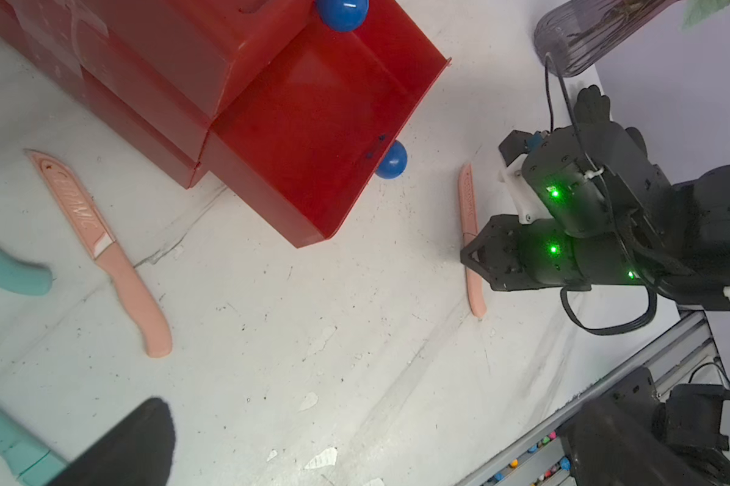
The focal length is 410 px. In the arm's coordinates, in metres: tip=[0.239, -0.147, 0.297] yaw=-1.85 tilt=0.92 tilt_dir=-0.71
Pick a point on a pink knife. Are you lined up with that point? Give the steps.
Pink knife: pixel (74, 200)
Where the gripper would land if it went straight down: (211, 367)
Offset right in the image ≈ -0.111 m
Offset up in the image ≈ 0.112 m
Image right, in the arm's axes = (cos(yaw), sin(yaw)) = (cos(-1.85), sin(-1.85)) = (-0.276, -0.961)
Image up, in the arm's axes = (-sin(yaw), cos(yaw)) = (0.961, -0.276)
Move = offset right × image right + offset up × image up = -0.111 × (-0.276, -0.961) + 0.112 × (0.961, -0.276) = (0.138, 0.076) m
New position = tip + move = (0.239, -0.147) + (0.138, 0.076) = (0.377, -0.071) m
Distance to move = √(0.138² + 0.076²) = 0.158 m
Lined up (within 0.02 m)? 0.158 ≥ 0.02, so no
